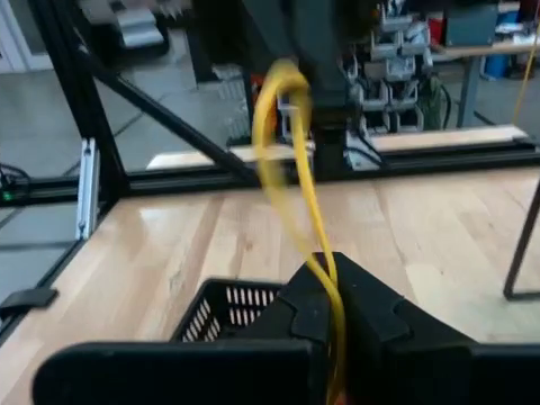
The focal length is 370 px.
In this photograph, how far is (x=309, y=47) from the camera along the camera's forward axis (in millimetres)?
109

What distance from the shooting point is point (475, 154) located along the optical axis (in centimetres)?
57.9

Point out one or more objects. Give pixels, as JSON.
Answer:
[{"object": "yellow rubber band", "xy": [306, 191]}]

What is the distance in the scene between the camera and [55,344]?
36.8 cm

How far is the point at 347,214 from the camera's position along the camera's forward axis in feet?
1.659

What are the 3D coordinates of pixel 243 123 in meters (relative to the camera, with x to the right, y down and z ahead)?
(-0.192, -0.586, 2.721)

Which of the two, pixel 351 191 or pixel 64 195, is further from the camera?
pixel 64 195

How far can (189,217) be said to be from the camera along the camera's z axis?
54.9 centimetres

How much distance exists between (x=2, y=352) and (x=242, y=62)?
0.390m

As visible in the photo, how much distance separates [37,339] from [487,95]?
366.3 centimetres

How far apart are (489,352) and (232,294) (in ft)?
1.051

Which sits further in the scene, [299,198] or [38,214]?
[38,214]

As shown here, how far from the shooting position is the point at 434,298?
13.93 inches

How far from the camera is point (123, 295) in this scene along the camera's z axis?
41.9cm

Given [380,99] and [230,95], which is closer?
[380,99]

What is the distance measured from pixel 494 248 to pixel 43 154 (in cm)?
370.1

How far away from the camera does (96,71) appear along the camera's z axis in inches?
20.49

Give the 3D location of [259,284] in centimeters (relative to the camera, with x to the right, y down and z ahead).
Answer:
(-0.9, 7.3, 32.9)
